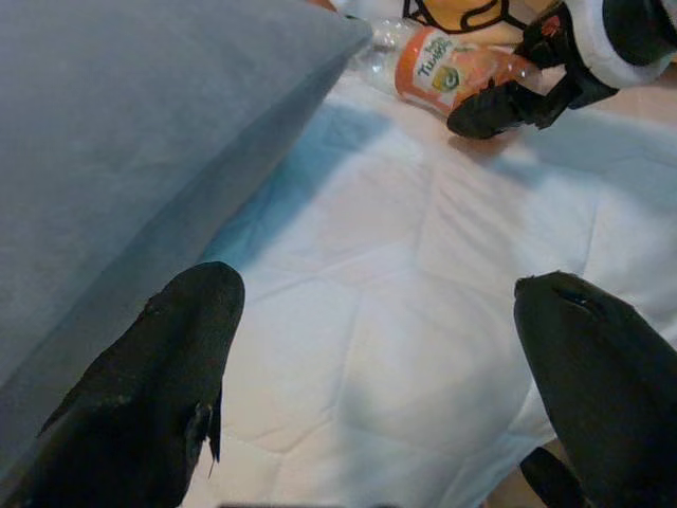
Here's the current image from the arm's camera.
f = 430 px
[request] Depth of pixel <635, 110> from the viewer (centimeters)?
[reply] 33 cm
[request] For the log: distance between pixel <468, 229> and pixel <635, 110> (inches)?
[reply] 7 in
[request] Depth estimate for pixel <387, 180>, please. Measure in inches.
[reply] 13 in
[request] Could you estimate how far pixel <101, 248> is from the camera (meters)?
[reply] 0.18 m
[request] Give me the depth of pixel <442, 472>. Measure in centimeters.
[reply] 27 cm
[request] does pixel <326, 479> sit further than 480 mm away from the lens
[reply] no
